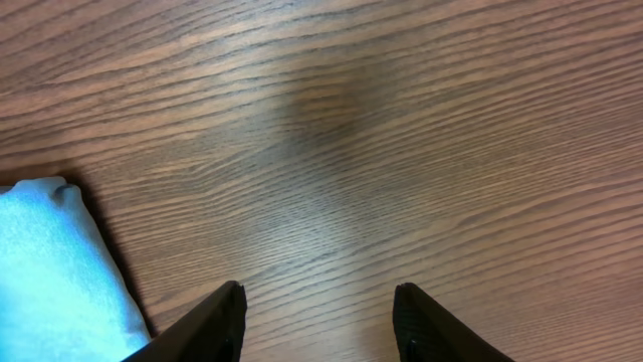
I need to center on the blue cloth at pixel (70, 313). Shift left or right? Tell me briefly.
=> My answer: left.
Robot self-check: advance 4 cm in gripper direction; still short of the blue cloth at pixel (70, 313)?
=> yes
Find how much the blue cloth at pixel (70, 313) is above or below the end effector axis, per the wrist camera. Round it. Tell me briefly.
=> Around 10 cm down, I think.
